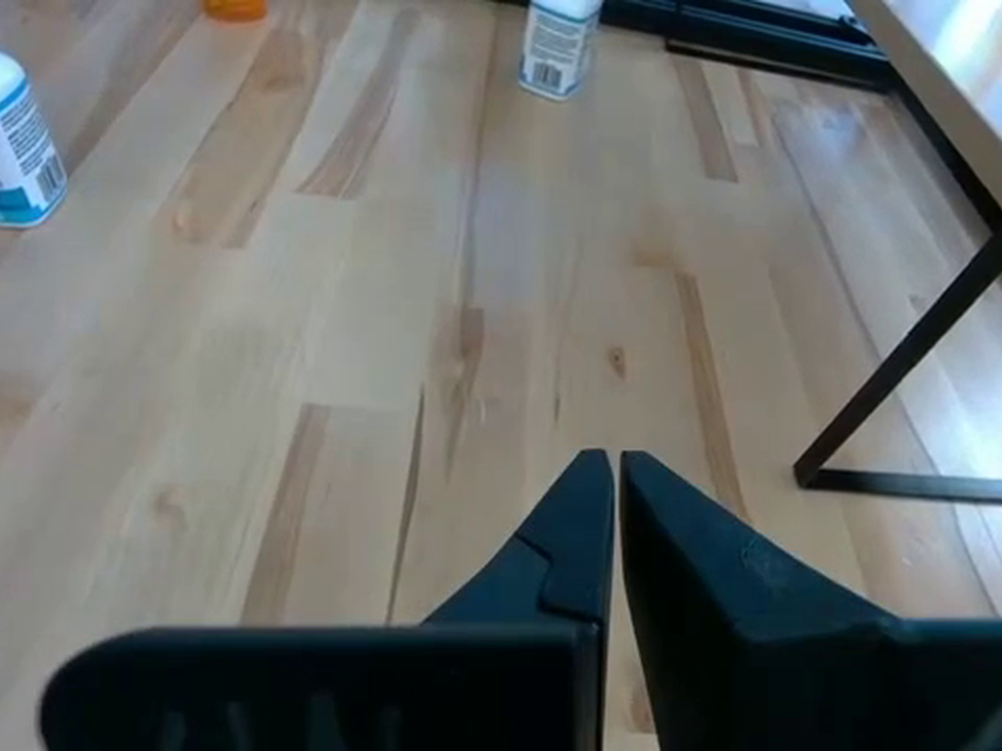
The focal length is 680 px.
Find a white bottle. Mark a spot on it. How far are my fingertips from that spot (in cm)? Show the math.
Where the fingertips would meet: pixel (628, 489), depth ≈ 10.9 cm
White bottle: pixel (556, 80), depth ≈ 44.0 cm
Forward = object depth − fingertip depth = 44.0 − 10.9 = 33.1 cm
Right of the fingertips ≈ -1.4 cm
Down from the fingertips ≈ -20.8 cm
Distance = √(forward² + right² + down²) = √(33.1² + (-1.4)² + (-20.8)²) = 39.1 cm
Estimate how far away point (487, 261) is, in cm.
33.3
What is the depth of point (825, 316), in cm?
36.1
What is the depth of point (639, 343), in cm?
31.9
